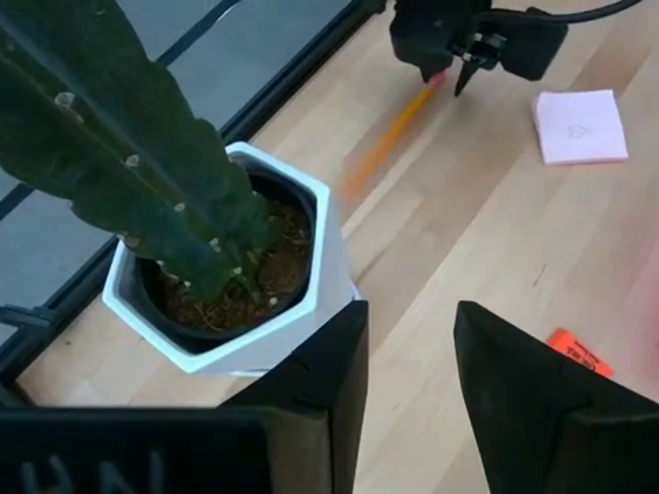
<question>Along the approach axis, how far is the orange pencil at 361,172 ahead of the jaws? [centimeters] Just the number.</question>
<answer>33.9</answer>
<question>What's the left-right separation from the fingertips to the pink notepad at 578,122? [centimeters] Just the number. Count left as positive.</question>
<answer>-19.0</answer>
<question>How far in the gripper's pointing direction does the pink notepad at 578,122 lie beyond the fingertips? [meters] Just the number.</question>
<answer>0.348</answer>
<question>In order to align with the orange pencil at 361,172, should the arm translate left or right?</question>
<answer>left</answer>
